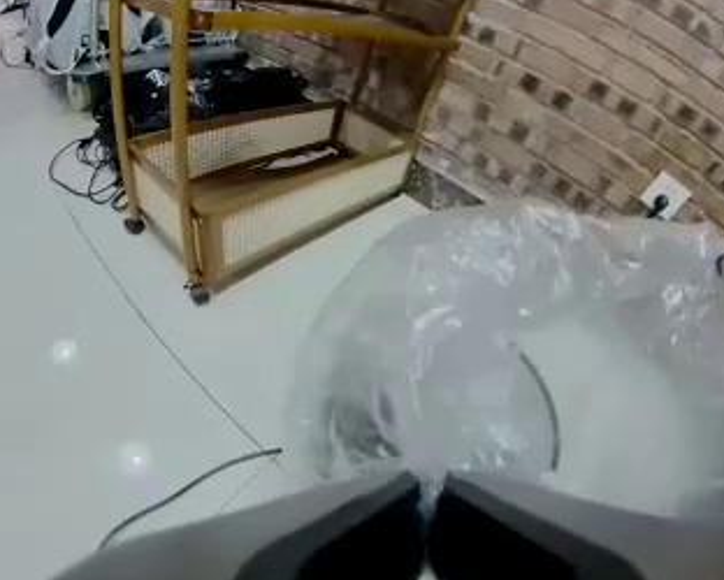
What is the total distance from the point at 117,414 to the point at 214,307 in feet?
0.782

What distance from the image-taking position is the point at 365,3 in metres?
0.845

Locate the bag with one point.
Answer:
[558,353]

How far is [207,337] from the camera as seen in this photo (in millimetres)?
573

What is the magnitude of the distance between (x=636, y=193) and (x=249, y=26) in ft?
2.715

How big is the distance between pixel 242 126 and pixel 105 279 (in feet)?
1.451

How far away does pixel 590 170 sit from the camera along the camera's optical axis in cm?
70.3

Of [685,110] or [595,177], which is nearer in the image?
[685,110]

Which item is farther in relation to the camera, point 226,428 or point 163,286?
point 163,286

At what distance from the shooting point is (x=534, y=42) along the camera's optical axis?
0.647 metres

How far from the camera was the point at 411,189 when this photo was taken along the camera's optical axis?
1.028 metres

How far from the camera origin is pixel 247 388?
0.528m

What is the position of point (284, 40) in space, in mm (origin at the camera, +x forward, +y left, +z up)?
(1069, 287, 849)

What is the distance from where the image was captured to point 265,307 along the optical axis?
64.3cm

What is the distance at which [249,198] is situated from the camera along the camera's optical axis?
0.547 m

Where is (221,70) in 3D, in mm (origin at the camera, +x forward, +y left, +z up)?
(1145, 525, 789)

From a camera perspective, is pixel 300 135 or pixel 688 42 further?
pixel 300 135

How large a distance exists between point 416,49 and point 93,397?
1.027 m
